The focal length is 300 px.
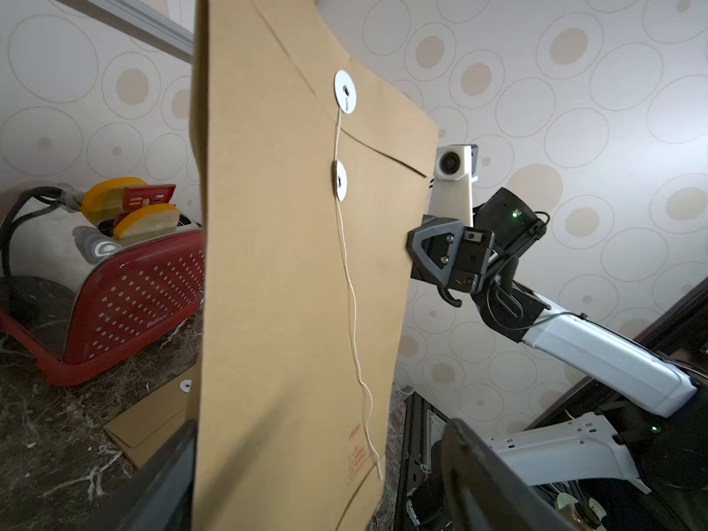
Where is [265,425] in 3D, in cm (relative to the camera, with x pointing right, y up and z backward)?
(-3.5, -5.8, -11.3)

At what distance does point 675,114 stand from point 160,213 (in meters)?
0.897

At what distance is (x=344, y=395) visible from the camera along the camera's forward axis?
0.194 meters

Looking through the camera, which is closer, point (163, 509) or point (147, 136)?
point (163, 509)

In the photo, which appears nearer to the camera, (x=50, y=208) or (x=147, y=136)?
(x=50, y=208)

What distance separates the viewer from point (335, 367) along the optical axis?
17.7cm

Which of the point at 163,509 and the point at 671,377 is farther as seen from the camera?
the point at 671,377

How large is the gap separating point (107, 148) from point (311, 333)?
1.914 feet

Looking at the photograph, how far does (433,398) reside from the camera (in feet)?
2.754

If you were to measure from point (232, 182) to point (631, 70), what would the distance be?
81.4 cm

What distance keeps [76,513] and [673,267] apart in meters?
1.020

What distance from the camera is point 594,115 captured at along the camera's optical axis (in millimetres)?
629

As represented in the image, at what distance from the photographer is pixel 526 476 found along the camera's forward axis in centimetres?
45.4

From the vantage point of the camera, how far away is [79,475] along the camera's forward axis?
308mm

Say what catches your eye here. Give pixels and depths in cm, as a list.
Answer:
- red toaster (109, 284): 33.3 cm

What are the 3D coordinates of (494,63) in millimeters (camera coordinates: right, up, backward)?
(284, 390, -646)

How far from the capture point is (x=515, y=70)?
640 millimetres

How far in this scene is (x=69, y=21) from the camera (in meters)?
0.354
